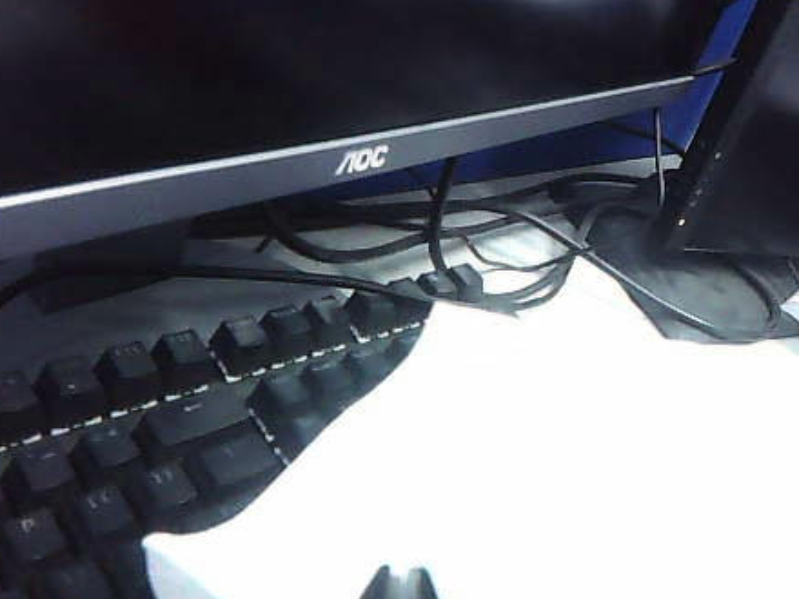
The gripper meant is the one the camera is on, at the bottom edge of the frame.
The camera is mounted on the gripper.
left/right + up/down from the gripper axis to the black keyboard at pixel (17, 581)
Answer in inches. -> left 4.5, then down 4.1
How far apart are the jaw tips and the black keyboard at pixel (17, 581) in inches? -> 7.0
